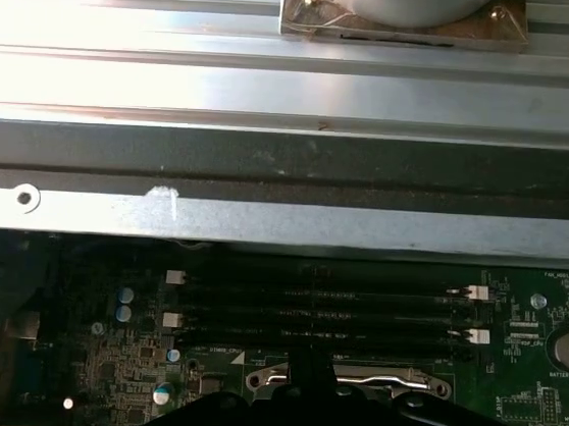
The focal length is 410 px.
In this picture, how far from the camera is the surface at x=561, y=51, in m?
Approx. 0.263 m.

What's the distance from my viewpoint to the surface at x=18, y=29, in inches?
Approx. 10.4 in.

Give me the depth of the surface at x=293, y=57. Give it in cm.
Approx. 26.0 cm.

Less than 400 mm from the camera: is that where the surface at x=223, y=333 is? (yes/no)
Yes.

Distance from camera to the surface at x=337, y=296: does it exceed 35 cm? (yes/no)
No.

